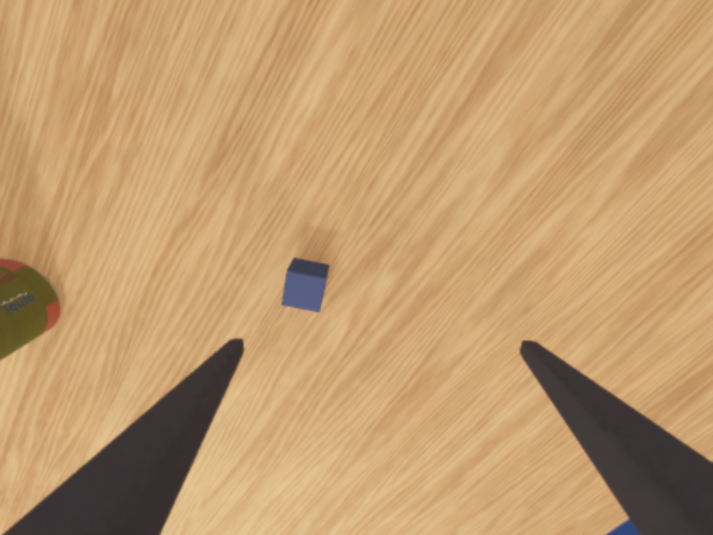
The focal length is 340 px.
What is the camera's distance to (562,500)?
11.22 inches

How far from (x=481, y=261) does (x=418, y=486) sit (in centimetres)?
20.0

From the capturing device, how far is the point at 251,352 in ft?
0.773

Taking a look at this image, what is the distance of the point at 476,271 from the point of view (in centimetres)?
21.2

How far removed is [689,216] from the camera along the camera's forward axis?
19.8cm

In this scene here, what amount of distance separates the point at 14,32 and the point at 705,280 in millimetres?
407

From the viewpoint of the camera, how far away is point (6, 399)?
25.3 centimetres

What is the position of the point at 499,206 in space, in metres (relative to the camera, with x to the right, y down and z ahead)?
(0.083, -0.035, 0.198)

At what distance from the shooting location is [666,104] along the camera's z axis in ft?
0.582

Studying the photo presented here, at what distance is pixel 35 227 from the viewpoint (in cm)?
20.6

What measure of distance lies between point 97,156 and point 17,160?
1.78 inches

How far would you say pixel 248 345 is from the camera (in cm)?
23.3

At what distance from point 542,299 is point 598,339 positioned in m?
0.053

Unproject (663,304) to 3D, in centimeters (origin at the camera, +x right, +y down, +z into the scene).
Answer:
(19.8, 2.4, 21.9)
